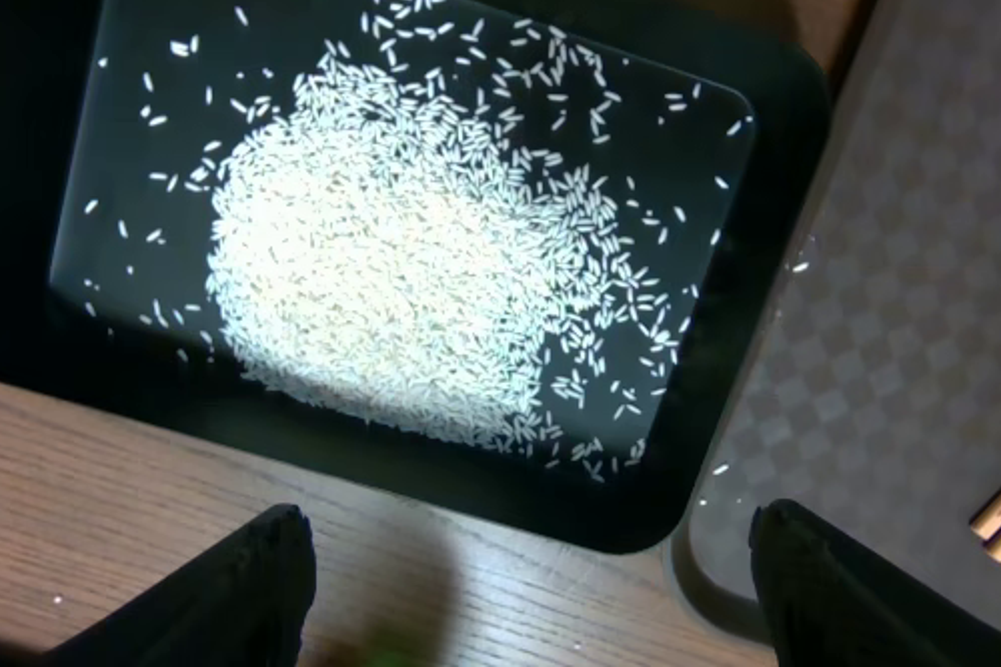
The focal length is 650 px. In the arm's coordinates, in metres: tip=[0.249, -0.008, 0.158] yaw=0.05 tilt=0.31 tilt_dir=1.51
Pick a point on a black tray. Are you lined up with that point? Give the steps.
Black tray: at (13, 329)
Where the gripper would land: (508, 330)
Error right in the picture ≈ -0.185 m
Error up in the picture ≈ 0.002 m
Picture right, in the arm's axes = (cos(yaw), sin(yaw)) = (cos(0.05), sin(0.05)) = (0.999, 0.050)
Picture up, in the arm's axes = (-sin(yaw), cos(yaw)) = (-0.050, 0.999)
Move = error right × picture right + error up × picture up = -0.185 × (0.999, 0.050) + 0.002 × (-0.050, 0.999) = (-0.185, -0.007) m
Goal = tip + move = (0.249, -0.008) + (-0.185, -0.007) = (0.064, -0.015) m
Distance to move = √((-0.185)² + (-0.007)²) = 0.185 m
Lined up (within 0.02 m)? 0.185 ≥ 0.02, so no
